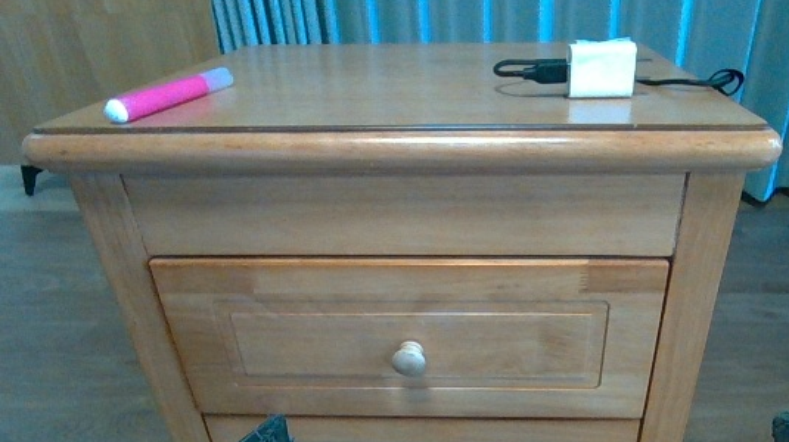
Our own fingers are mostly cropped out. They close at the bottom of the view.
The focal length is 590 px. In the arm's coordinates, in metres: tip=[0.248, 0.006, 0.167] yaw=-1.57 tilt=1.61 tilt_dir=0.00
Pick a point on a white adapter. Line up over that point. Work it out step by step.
White adapter: at (600, 65)
Going straight down, the gripper lands: below the image
Gap right in the image ≈ 0.084 m
Gap up in the image ≈ 0.373 m
Image right, in the arm's axes = (cos(yaw), sin(yaw)) = (cos(-1.57), sin(-1.57)) = (0.001, -1.000)
Image up, in the arm's axes = (-sin(yaw), cos(yaw)) = (1.000, 0.001)
Move = gap right × image right + gap up × image up = 0.084 × (0.001, -1.000) + 0.373 × (1.000, 0.001) = (0.373, -0.084) m
Target = tip + move = (0.248, 0.006) + (0.373, -0.084) = (0.621, -0.078) m
Distance to move = √(0.373² + (-0.084)²) = 0.382 m
Lined up before moving (within 0.02 m)? 0.382 ≥ 0.02, so no
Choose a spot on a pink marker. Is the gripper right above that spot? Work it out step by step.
Pink marker: at (167, 95)
Going straight down, the gripper lands: below the image
Gap right in the image ≈ -0.226 m
Gap up in the image ≈ 0.357 m
Image right, in the arm's axes = (cos(yaw), sin(yaw)) = (cos(-1.57), sin(-1.57)) = (0.001, -1.000)
Image up, in the arm's axes = (-sin(yaw), cos(yaw)) = (1.000, 0.001)
Move = gap right × image right + gap up × image up = -0.226 × (0.001, -1.000) + 0.357 × (1.000, 0.001) = (0.357, 0.226) m
Target = tip + move = (0.248, 0.006) + (0.357, 0.226) = (0.605, 0.232) m
Distance to move = √(0.357² + 0.226²) = 0.423 m
Lined up (within 0.02 m)? 0.423 ≥ 0.02, so no
